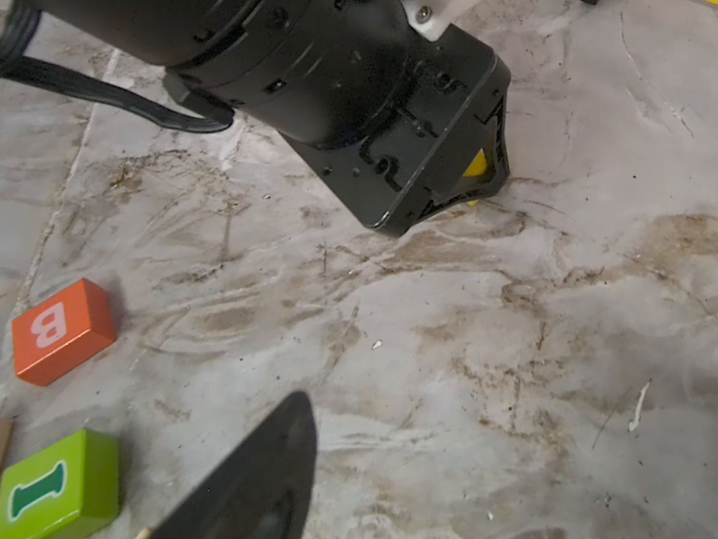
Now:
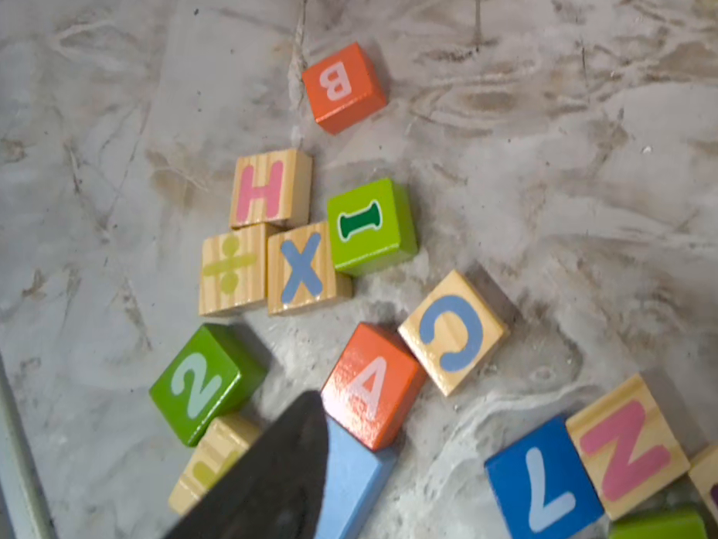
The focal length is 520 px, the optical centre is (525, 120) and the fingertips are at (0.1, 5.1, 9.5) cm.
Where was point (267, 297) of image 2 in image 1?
out of view
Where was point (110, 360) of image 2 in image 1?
out of view
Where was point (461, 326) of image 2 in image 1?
out of view
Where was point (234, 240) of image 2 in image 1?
out of view
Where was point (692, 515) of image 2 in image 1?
out of view
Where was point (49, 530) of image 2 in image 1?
out of view
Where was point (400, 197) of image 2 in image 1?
[101, 449]
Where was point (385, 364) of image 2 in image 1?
out of view
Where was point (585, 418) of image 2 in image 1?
out of view
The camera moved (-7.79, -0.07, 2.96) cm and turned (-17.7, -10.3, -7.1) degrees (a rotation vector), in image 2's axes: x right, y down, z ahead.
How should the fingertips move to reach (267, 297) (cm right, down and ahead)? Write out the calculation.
In image 1: out of view, so can't triangulate
Depth by eye: about 20.8 cm
Right of the camera: about -10.4 cm
Down from the camera: about 6.6 cm
From the fingertips = (right, down, depth) - fingertips = (-10.4, 6.6, 20.8) - (0.1, 5.1, 9.5) = (-10.5, 1.5, 11.3) cm
If I closed now, would that point be between the fingertips? no
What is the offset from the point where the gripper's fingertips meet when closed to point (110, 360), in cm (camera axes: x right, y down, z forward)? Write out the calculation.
In image 1: out of view, so can't triangulate
Depth by eye: about 22.5 cm
Right of the camera: about -18.0 cm
Down from the camera: about 9.7 cm
From the fingertips = (right, down, depth) - fingertips = (-18.0, 9.7, 22.5) - (0.1, 5.1, 9.5) = (-18.1, 4.6, 13.0) cm
If I closed now, would that point be between the fingertips? no
